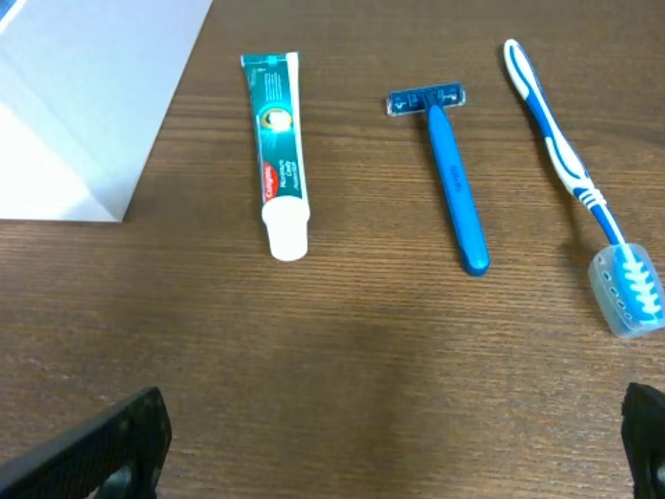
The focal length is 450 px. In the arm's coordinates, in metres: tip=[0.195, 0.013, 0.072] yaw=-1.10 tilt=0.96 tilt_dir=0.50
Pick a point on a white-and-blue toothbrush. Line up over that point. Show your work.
White-and-blue toothbrush: pixel (626, 284)
Going straight down, the gripper lands at: (393, 456)
Offset right in the image ≈ 0.092 m
Offset up in the image ≈ 0.057 m
Image right, in the arm's axes = (cos(yaw), sin(yaw)) = (cos(-1.10), sin(-1.10)) = (0.454, -0.891)
Image up, in the arm's axes = (-sin(yaw), cos(yaw)) = (0.891, 0.454)
Move = offset right * image right + offset up * image up = 0.092 * (0.454, -0.891) + 0.057 * (0.891, 0.454) = (0.093, -0.056) m
New position = tip + move = (0.195, 0.013) + (0.093, -0.056) = (0.288, -0.043) m
Length of the move = sqrt(0.093^2 + (-0.056)^2) = 0.109 m
Lined up to begin with (within 0.02 m)? 0.109 >= 0.02, so no
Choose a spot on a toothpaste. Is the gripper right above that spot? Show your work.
Toothpaste: pixel (269, 68)
Going straight down, the gripper lands at: (393, 456)
Offset right in the image ≈ -0.072 m
Offset up in the image ≈ 0.205 m
Image right, in the arm's axes = (cos(yaw), sin(yaw)) = (cos(-1.10), sin(-1.10)) = (0.454, -0.891)
Image up, in the arm's axes = (-sin(yaw), cos(yaw)) = (0.891, 0.454)
Move = offset right * image right + offset up * image up = -0.072 * (0.454, -0.891) + 0.205 * (0.891, 0.454) = (0.150, 0.157) m
New position = tip + move = (0.195, 0.013) + (0.150, 0.157) = (0.345, 0.170) m
Length of the move = sqrt(0.150^2 + 0.157^2) = 0.217 m
Lined up (within 0.02 m)? 0.217 >= 0.02, so no
